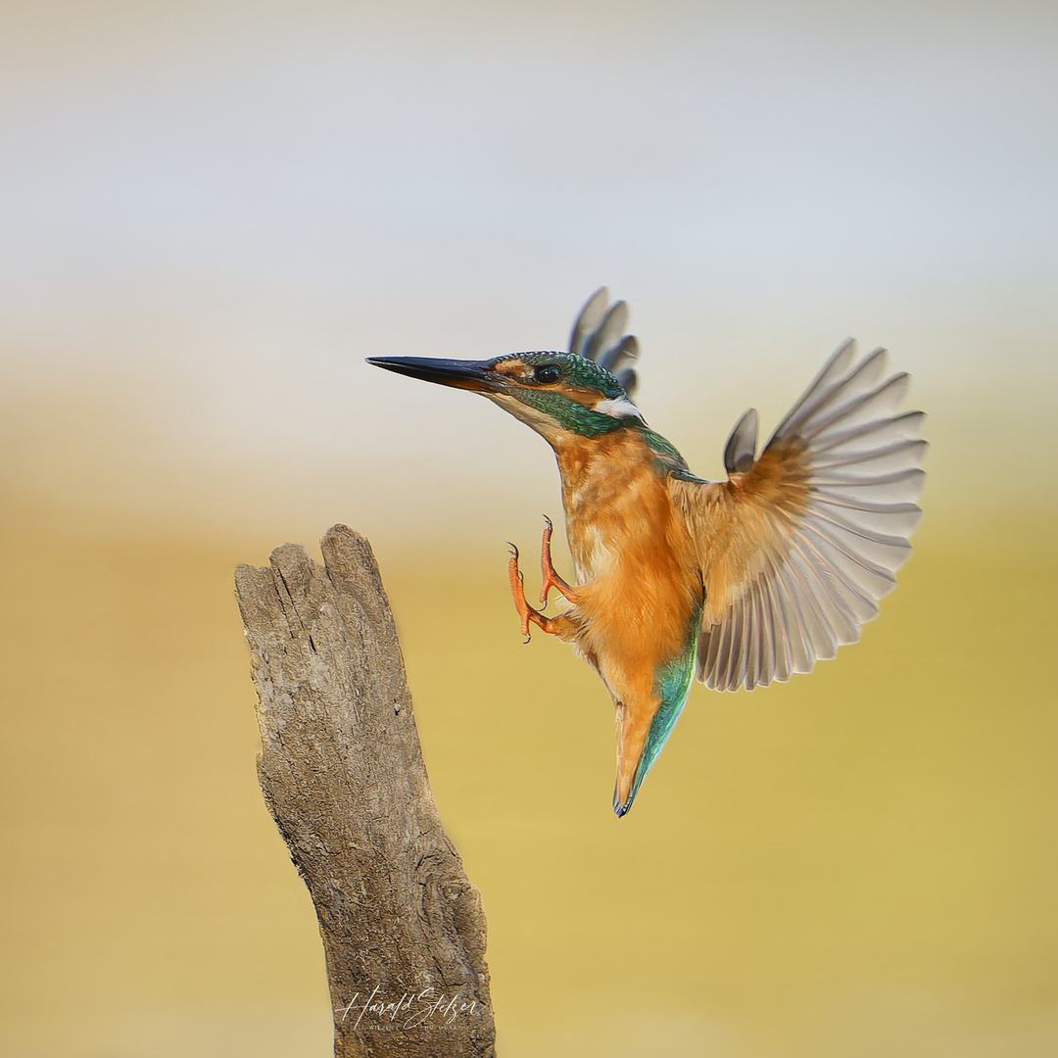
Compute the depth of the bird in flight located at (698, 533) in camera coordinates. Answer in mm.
Around 394 millimeters
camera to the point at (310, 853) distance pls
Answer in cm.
Around 37.7 centimeters
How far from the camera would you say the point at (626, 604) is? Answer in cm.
Around 39.7 centimeters
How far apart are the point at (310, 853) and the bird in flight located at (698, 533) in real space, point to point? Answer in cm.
Around 12.6 centimeters
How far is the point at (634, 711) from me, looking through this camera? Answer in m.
Around 0.401 meters
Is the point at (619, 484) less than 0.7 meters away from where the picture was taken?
Yes
